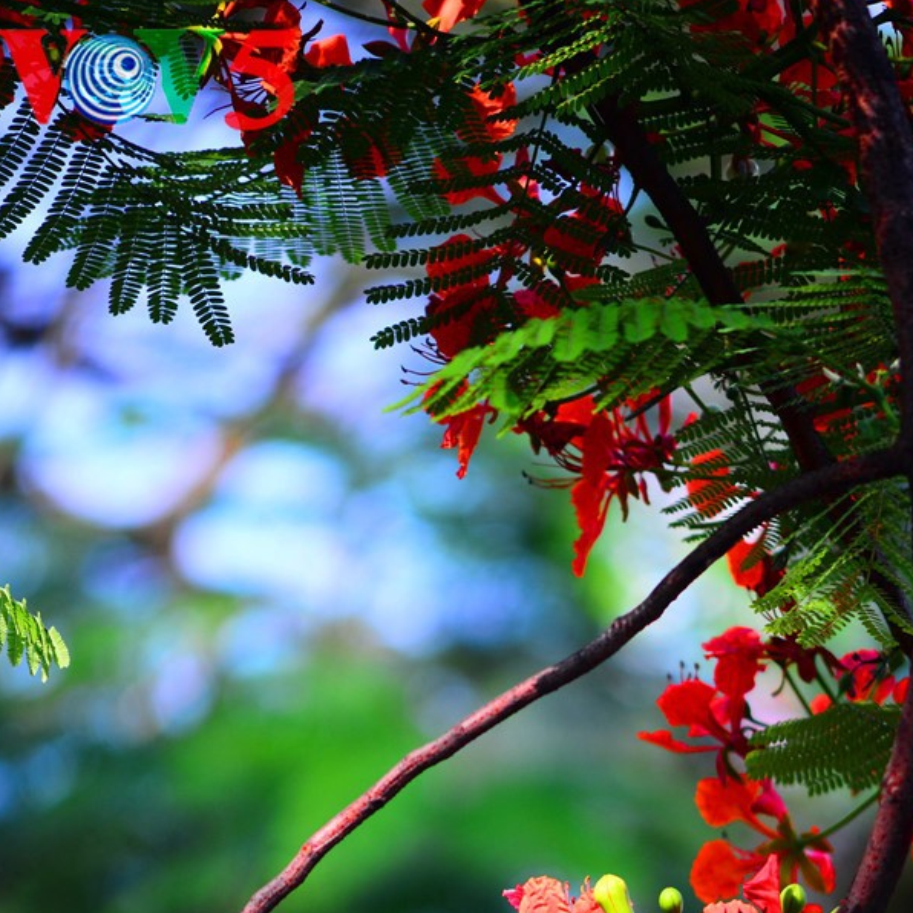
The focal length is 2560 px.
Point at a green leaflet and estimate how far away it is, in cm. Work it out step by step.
Pixel: (593, 348)
Edge pixels: (405, 399), (780, 322)
Span in the image = √((780 − 405)² + (399 − 322)²) = 383 px
True span ≈ 12.4 cm
Depth = focal length × true span ÷ span in the image = 2560 × 12.4 ÷ 383 = 82.9 cm
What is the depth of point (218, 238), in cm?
99.7
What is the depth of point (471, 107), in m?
0.947
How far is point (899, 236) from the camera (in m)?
0.822
